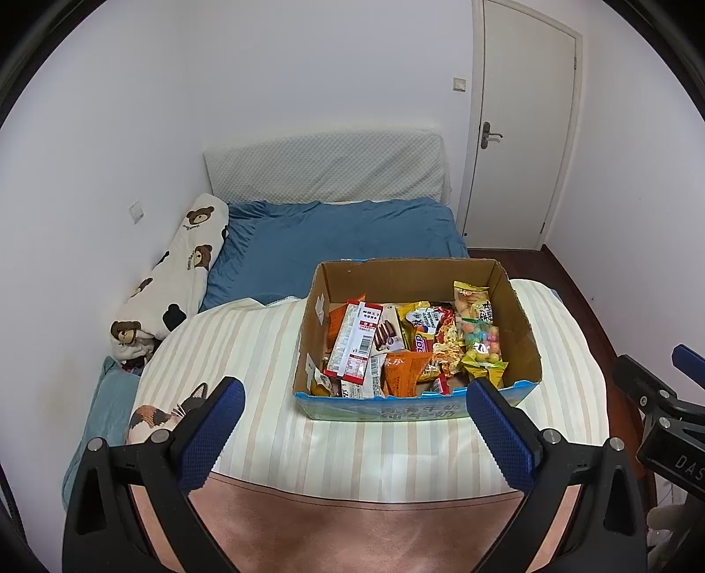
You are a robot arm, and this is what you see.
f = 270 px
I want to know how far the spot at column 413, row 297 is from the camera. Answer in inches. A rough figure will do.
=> 21 inches.
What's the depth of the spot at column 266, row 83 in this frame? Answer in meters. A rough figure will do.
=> 1.14 meters.
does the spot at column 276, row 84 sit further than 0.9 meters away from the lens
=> Yes.
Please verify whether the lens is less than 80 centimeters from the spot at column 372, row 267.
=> Yes.
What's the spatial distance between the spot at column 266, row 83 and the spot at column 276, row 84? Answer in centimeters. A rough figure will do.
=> 6 centimeters.
